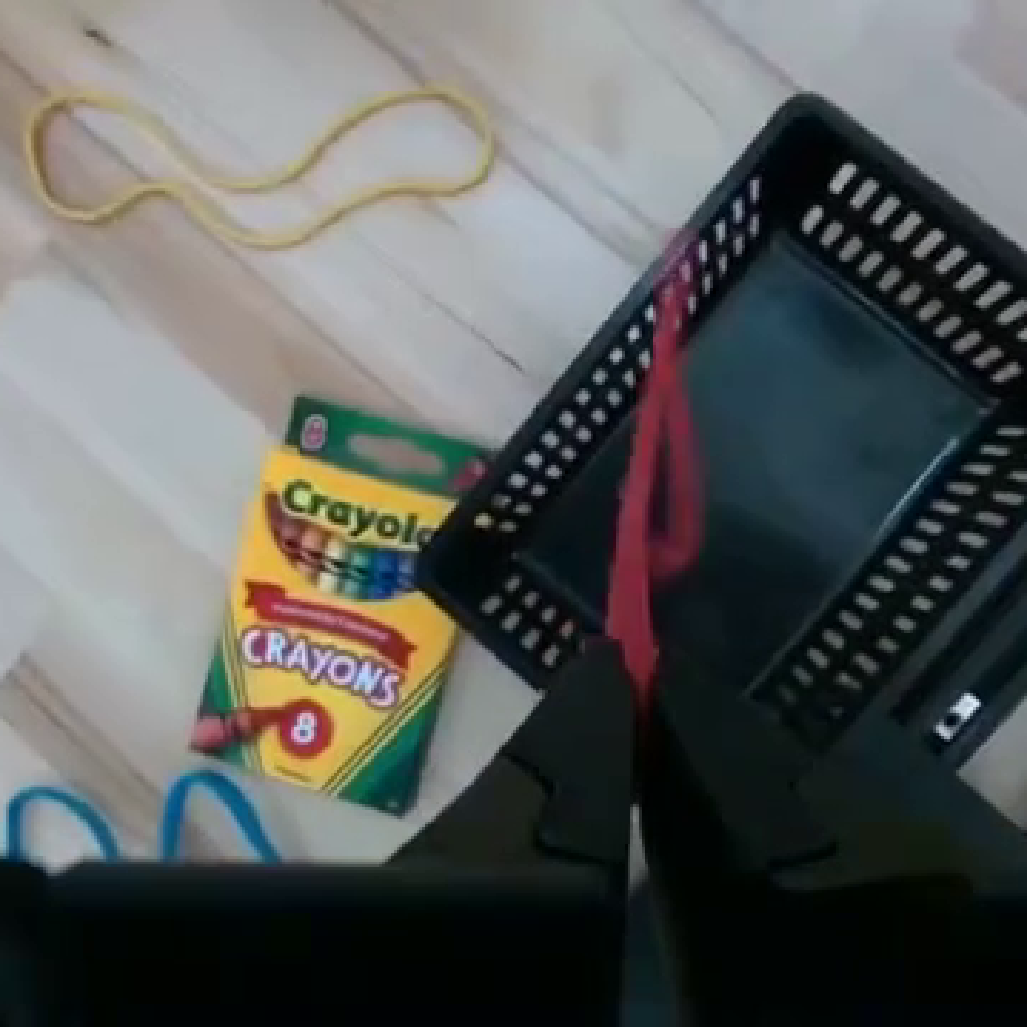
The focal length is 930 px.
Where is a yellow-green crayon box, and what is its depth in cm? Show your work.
Location: (332, 651)
Opposite edges: (299, 783), (390, 420)
Size in the image = sqrt((390 - 299)**2 + (783 - 420)**2) = 374 px
Physical size ~ 11.6 cm
Depth = focal length * physical size / size in the image = 930 * 11.6 / 374 = 28.8 cm
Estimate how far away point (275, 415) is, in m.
0.29
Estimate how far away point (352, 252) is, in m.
0.29
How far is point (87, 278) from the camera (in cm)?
29.8
